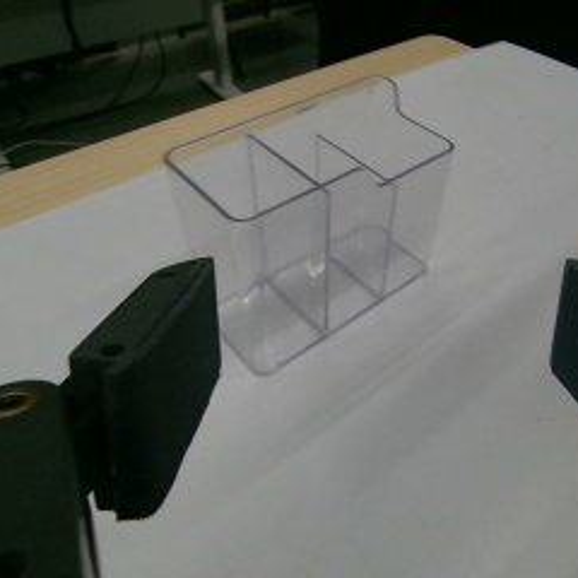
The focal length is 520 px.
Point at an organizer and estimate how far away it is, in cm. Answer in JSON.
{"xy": [309, 196], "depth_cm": 20.6}
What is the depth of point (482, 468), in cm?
23.5
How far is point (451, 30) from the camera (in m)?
1.197
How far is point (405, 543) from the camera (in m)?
0.211
